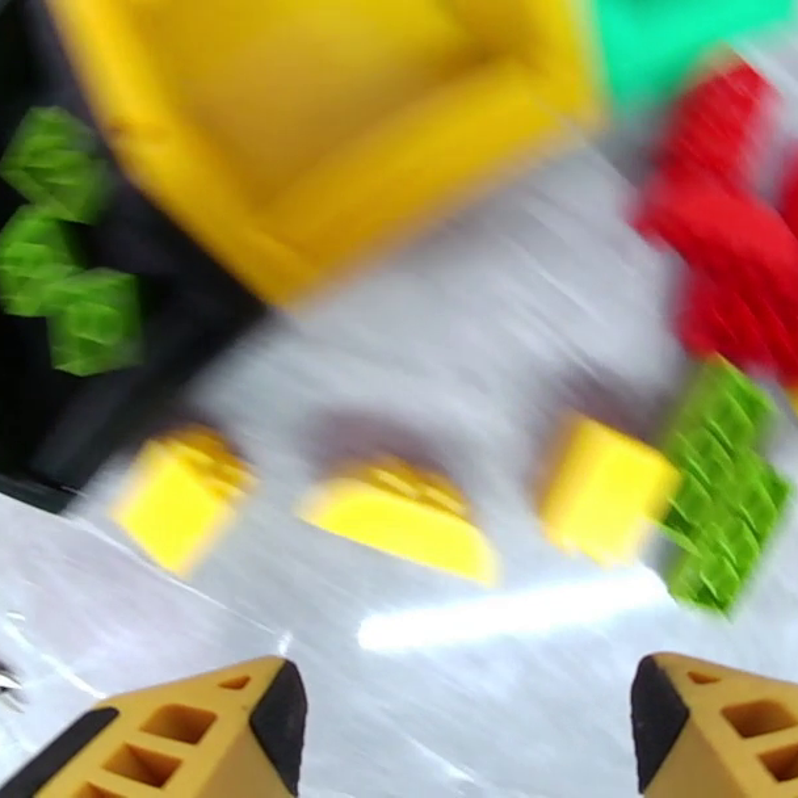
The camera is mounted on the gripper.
1. If I wanted my jaws lined up with the yellow bin at 315,120, how far would I slide sideways? (Unit: centimeters) Return JSON. Positive means right.
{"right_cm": -5.8}
2. If I wanted my jaws lined up with the black bin at 15,407, how far would I slide sideways? (Unit: centimeters) Return JSON. Positive means right.
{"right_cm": -17.6}
3. If the gripper moves 20 centimetres in the direction it points, is it still short of the black bin at 15,407, or not? Return JSON.
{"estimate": false}
4. Is the yellow bin at 315,120 higher or lower than the gripper's aim point in the wrist camera, and by what distance? (Unit: centimeters) Return JSON. Count up as positive.
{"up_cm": 9.8}
5. how far do the fingers have to go forward to get to the yellow bin at 315,120
(Unit: centimeters) Return JSON.
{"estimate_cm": 14.6}
